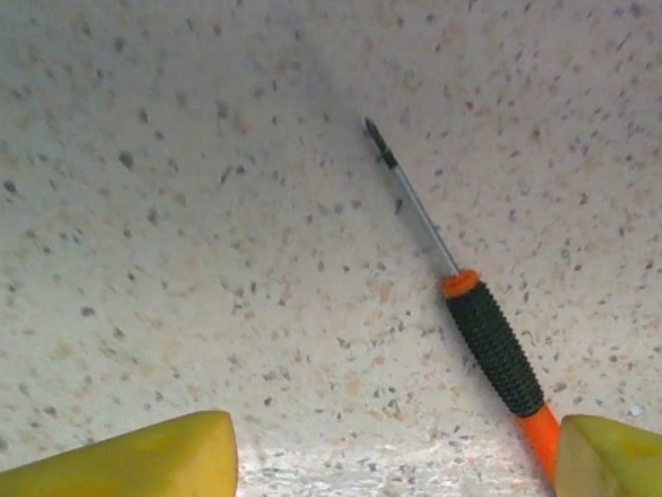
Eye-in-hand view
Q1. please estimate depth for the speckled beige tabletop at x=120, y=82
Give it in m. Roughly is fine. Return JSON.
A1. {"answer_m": 0.16}

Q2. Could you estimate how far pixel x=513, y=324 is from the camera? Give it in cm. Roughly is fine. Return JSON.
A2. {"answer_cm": 18}

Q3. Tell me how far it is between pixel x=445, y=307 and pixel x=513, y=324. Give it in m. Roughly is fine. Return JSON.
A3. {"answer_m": 0.02}

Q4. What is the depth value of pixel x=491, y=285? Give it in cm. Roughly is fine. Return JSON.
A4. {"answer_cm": 18}

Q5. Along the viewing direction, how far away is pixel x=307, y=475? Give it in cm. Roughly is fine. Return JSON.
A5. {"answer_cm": 18}

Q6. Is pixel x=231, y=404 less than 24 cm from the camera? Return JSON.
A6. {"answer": true}

